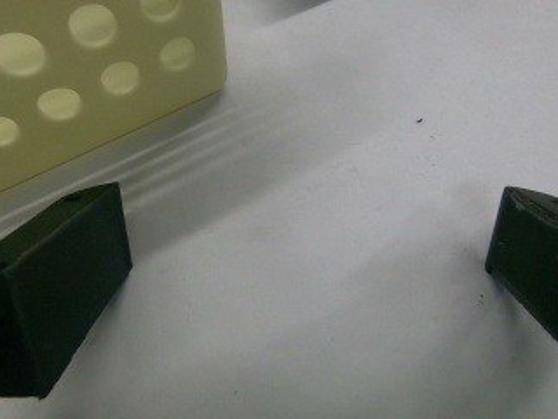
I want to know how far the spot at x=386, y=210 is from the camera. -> I'd say 102 mm.
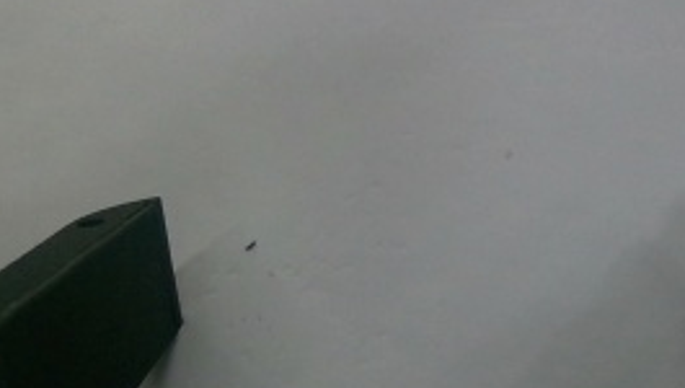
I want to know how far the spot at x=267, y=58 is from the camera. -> I'd say 123 mm.
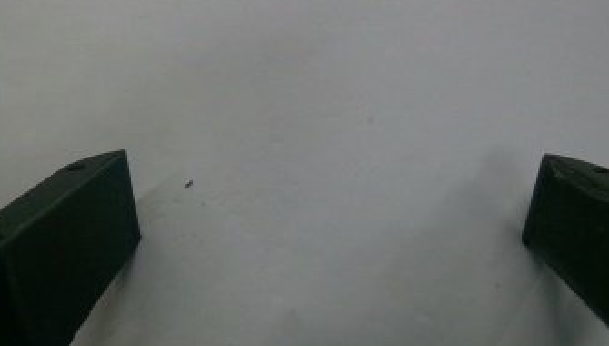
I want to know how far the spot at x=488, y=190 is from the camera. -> I'd say 102 mm.
